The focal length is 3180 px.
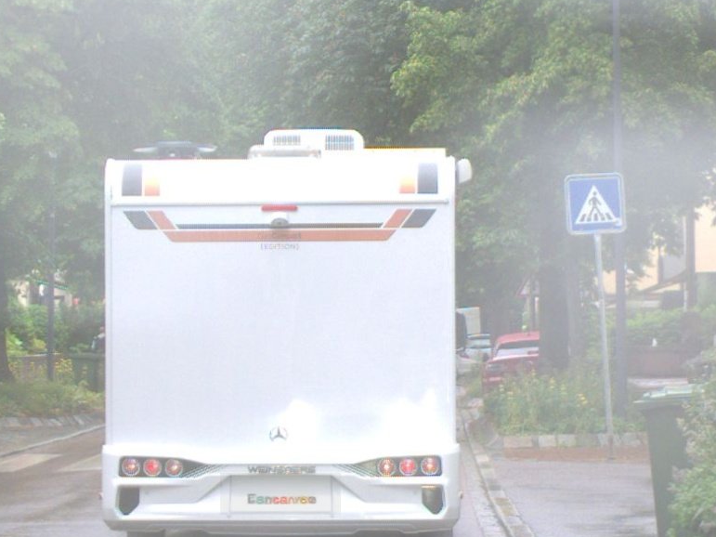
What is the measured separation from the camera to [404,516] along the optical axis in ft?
63.5

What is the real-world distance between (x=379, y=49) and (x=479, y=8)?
157 centimetres

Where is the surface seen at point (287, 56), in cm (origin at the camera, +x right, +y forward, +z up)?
(-106, 4774, 316)

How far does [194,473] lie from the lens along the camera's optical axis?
1937 centimetres

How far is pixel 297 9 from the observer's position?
47749mm

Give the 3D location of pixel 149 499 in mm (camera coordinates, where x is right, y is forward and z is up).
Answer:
(-1271, 19375, -1401)

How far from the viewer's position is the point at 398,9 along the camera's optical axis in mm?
47064

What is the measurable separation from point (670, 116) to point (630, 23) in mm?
1604

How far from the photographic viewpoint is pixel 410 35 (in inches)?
1817

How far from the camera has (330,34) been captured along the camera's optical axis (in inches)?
1809

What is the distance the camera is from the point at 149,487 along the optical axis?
1937cm

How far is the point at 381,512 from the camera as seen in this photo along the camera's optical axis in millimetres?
19405

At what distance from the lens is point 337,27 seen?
151 ft

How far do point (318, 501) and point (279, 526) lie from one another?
0.28 meters

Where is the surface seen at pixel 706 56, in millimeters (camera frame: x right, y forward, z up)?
(4727, 43400, 2854)

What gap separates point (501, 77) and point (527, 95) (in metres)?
0.95
